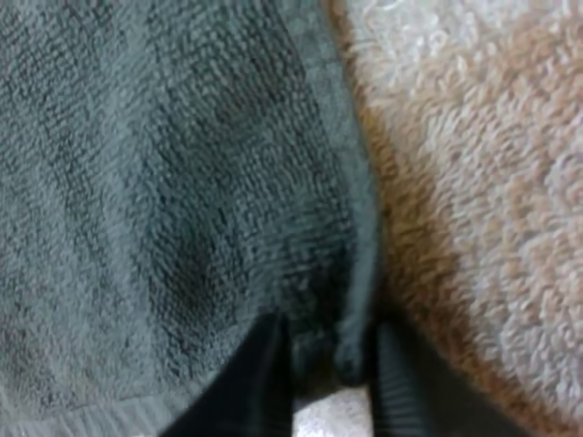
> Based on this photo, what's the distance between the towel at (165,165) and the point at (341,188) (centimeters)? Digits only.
4.4
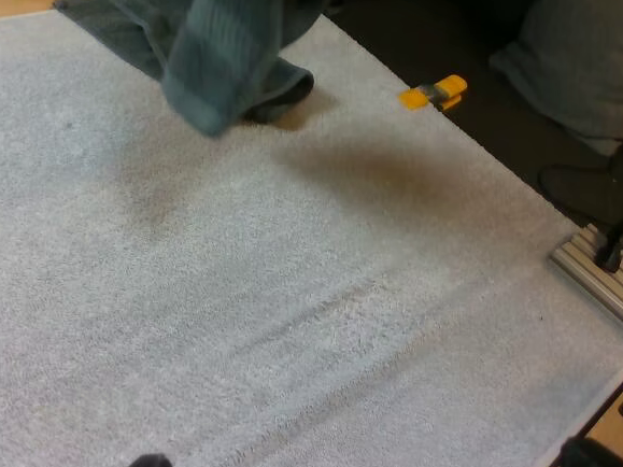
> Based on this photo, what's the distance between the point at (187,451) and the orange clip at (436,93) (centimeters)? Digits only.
52.9
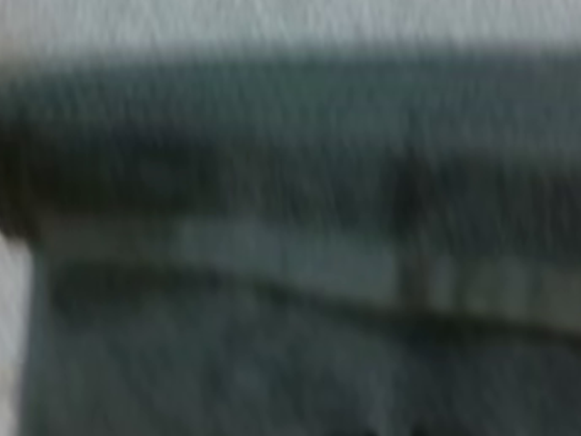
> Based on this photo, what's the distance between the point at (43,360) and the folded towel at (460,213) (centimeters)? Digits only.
16.0
